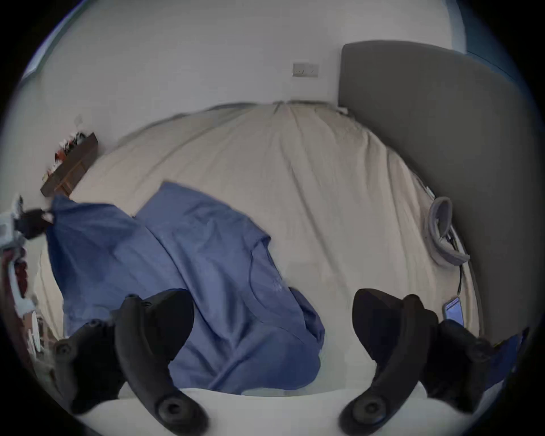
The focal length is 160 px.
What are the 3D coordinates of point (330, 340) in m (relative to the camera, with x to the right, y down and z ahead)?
(0.086, 0.182, 0.186)

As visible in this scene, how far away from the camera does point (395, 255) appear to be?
25.9 centimetres

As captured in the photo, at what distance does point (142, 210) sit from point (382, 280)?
0.586 m

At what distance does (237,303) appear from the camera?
0.223 metres

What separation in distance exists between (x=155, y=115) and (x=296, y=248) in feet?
4.763

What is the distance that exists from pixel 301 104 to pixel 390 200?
93.4 centimetres

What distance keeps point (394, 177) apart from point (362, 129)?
388 millimetres

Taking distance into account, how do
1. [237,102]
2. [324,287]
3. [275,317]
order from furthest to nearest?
[237,102] > [324,287] > [275,317]

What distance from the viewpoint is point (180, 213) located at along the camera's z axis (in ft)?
1.102

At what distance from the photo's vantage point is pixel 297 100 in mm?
962

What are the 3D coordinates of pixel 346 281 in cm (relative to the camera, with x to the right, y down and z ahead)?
(12.5, 10.6, 24.1)

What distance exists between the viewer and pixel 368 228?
11.85 inches

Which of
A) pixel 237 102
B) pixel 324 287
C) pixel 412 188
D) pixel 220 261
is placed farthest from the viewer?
pixel 237 102

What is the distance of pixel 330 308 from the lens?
0.710 ft

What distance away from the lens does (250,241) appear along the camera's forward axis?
0.954 ft

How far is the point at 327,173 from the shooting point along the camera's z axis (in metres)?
0.413

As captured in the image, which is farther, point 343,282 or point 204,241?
point 204,241

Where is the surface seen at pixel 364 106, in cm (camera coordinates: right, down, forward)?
(49.3, -59.9, 64.0)

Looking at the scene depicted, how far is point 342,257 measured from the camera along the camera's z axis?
26.9cm

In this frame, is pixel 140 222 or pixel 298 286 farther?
pixel 140 222

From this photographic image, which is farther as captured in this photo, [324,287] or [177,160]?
[177,160]

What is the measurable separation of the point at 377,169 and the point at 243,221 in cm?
43.5

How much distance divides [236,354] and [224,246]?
183mm
